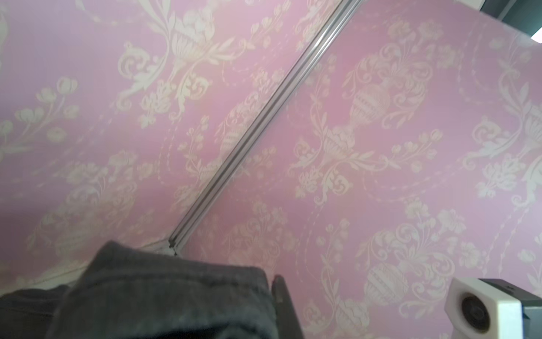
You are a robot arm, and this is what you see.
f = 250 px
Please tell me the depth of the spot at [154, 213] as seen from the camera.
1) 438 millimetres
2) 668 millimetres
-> 2
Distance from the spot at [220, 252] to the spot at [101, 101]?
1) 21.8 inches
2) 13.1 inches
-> 1
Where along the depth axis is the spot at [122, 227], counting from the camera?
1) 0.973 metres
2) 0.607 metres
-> 2
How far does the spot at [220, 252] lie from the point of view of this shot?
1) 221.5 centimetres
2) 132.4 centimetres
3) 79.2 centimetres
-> 3
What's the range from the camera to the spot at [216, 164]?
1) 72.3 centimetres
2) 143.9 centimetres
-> 1
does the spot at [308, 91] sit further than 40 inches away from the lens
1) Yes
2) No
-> 2
